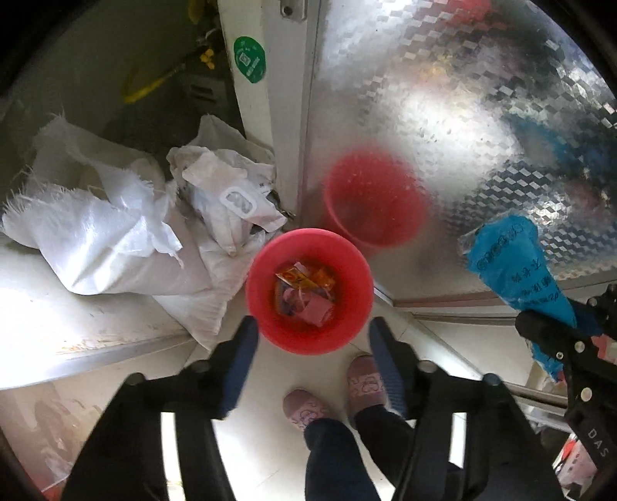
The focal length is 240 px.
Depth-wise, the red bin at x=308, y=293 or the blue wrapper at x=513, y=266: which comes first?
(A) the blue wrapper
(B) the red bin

A

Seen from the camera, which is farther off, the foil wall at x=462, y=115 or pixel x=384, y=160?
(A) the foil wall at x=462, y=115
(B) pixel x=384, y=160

B

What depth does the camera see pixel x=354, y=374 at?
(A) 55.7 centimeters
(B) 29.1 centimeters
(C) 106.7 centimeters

A

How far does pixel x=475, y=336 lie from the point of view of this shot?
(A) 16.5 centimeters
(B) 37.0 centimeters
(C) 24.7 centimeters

B

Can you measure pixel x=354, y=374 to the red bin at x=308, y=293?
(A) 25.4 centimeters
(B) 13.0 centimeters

A

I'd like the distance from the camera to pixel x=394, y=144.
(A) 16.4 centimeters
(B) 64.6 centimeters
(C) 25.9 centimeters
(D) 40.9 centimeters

A

